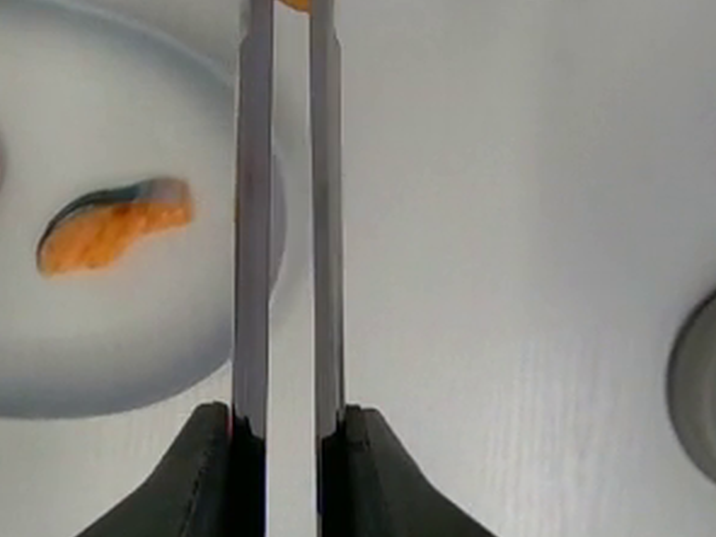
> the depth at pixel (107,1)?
Approx. 0.447 meters
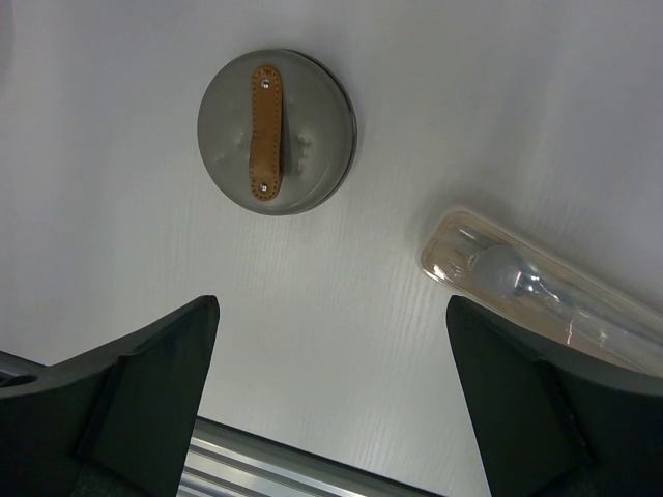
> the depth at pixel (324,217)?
Approx. 0.290 meters
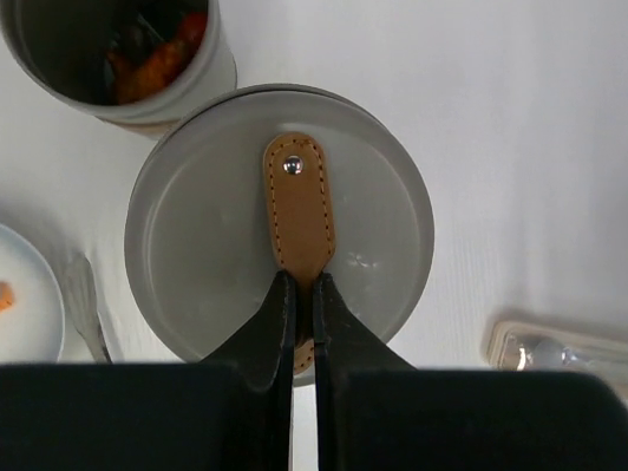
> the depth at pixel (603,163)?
Approx. 0.413 meters
